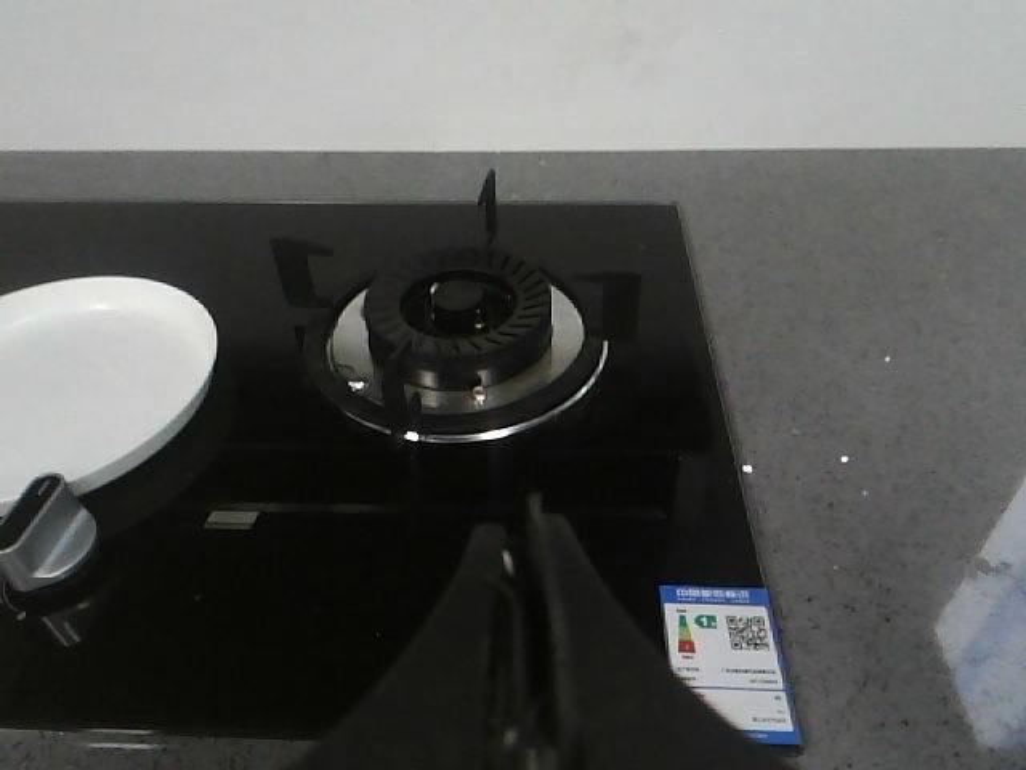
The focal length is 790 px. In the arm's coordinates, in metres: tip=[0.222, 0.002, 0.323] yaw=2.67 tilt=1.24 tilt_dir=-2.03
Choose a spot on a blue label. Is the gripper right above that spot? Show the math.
Blue label: pixel (725, 650)
Where the gripper would land: below the picture
Gap right in the picture ≈ 0.073 m
Gap up in the picture ≈ 0.106 m
Picture right, in the arm's axes = (cos(yaw), sin(yaw)) = (cos(2.67), sin(2.67)) = (-0.891, 0.454)
Picture up, in the arm's axes = (-sin(yaw), cos(yaw)) = (-0.454, -0.891)
Move = gap right × picture right + gap up × picture up = 0.073 × (-0.891, 0.454) + 0.106 × (-0.454, -0.891) = (-0.113, -0.061) m
Goal = tip + move = (0.222, 0.002) + (-0.113, -0.061) = (0.109, -0.059) m
Length of the move = √((-0.113)² + (-0.061)²) = 0.128 m
Lined up (within 0.02 m)? 0.128 ≥ 0.02, so no
